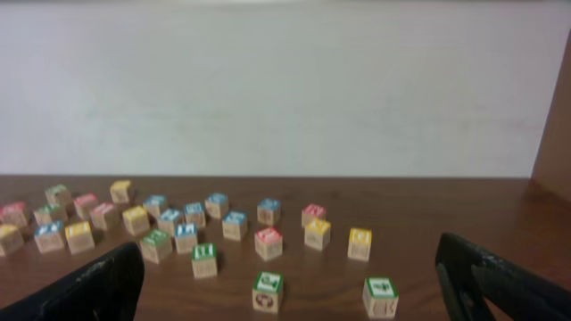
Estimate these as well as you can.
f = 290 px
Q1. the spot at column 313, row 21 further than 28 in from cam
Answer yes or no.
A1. no

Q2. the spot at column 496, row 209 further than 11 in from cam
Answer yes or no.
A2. yes

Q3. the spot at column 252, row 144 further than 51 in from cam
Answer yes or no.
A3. no

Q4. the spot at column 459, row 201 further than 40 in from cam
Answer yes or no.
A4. no

